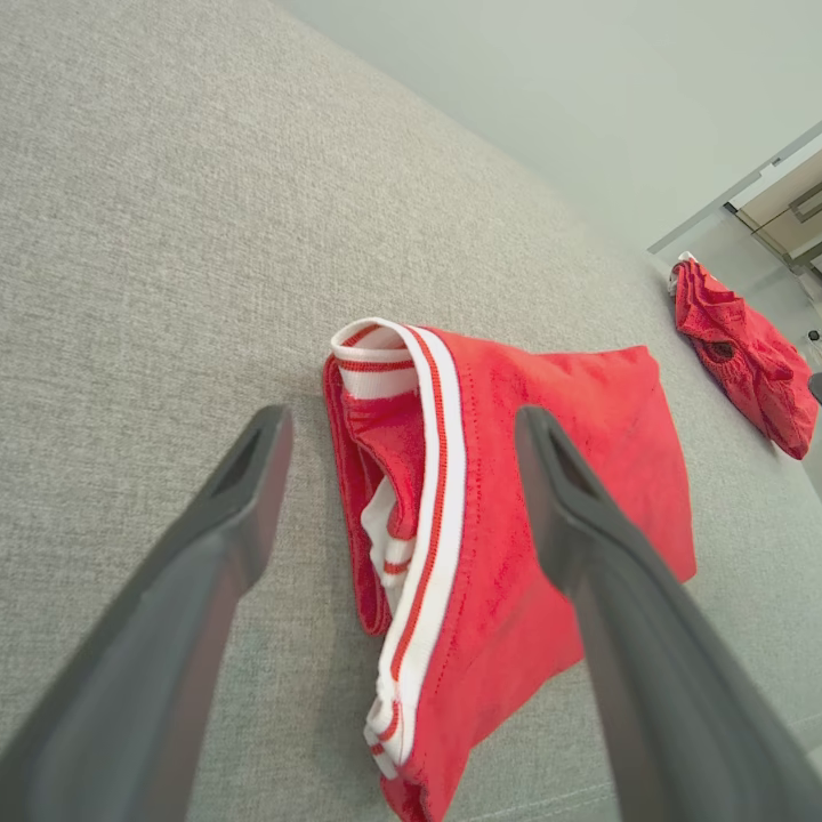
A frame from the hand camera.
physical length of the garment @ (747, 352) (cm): 16.7
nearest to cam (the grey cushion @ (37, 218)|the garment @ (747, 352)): grey cushion
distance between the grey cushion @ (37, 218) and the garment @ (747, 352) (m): 0.484
